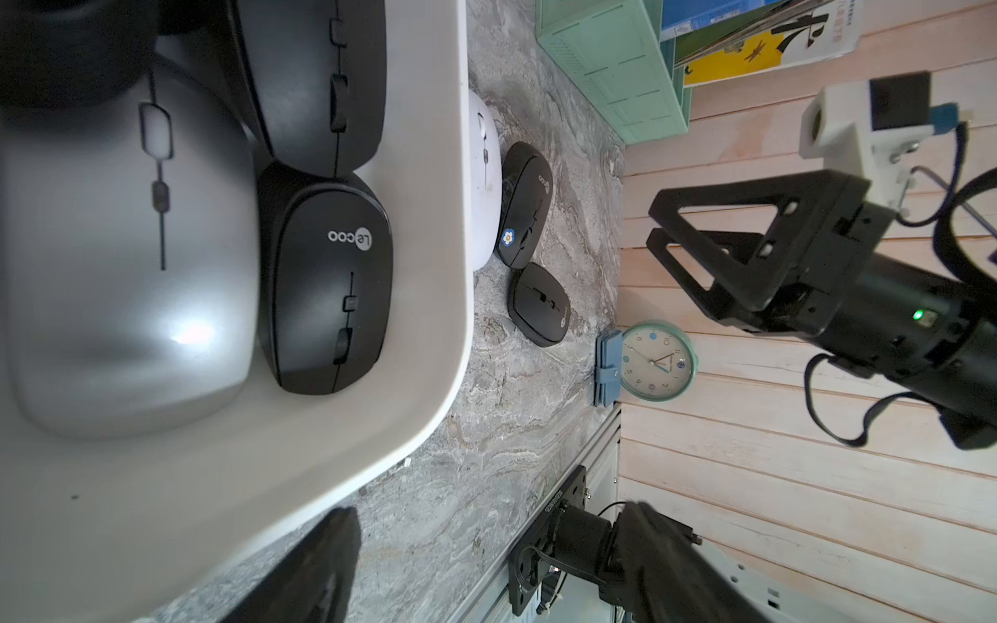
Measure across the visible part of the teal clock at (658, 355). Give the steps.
True size ~ 12.5 cm
Edges: (657, 401), (660, 321)
Apparent size = sqrt((660 - 657)**2 + (401 - 321)**2) = 80 px
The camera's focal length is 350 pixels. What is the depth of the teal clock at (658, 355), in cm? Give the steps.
Distance = focal length * true size / apparent size = 350 * 12.5 / 80 = 54.7 cm
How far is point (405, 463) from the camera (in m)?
0.226
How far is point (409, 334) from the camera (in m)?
0.175
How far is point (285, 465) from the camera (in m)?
0.121
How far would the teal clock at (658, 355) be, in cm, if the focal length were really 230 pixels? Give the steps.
Distance = focal length * true size / apparent size = 230 * 12.5 / 80 = 35.9 cm
